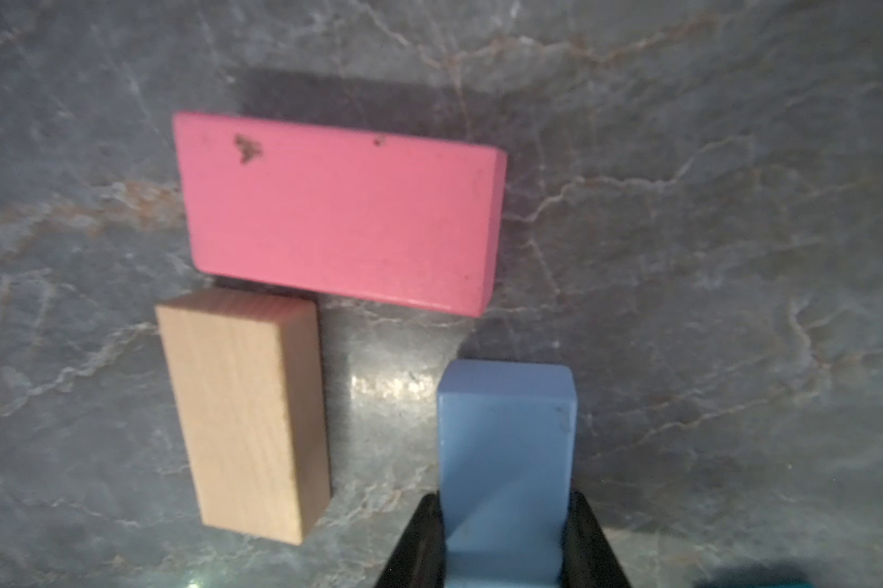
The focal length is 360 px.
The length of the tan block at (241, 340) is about 0.060 metres.
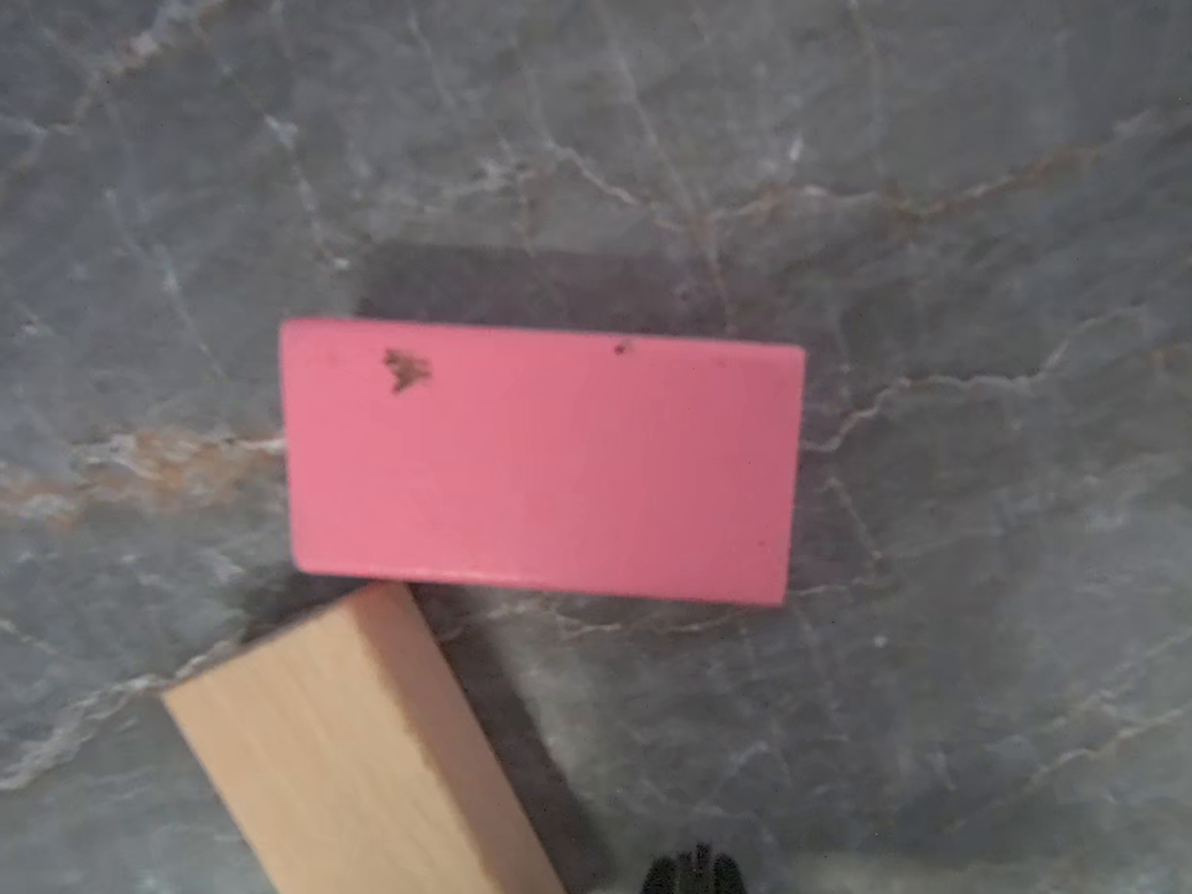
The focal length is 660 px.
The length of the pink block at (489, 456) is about 0.060 metres.
